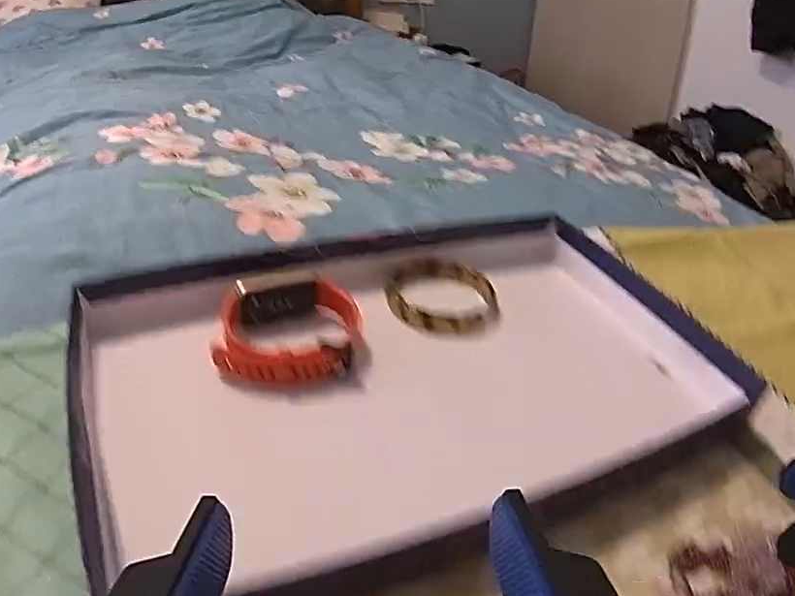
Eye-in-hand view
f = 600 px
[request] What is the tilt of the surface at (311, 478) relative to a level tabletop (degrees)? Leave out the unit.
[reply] 1
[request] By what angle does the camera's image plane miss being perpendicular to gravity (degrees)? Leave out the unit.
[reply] 57
